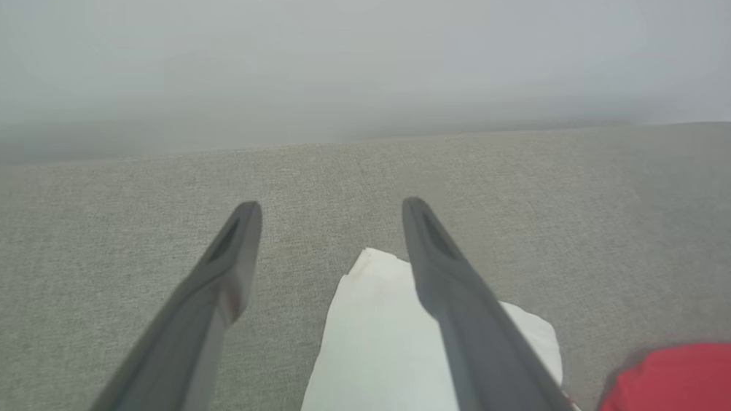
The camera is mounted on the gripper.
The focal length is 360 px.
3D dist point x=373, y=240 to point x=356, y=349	7.6 cm
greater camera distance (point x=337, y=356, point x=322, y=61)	point x=322, y=61
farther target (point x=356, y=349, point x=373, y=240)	point x=373, y=240
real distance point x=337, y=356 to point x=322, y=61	29.7 cm
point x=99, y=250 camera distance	22.4 cm
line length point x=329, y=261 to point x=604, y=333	19.6 cm
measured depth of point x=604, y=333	25.3 cm
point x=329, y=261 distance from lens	24.7 cm
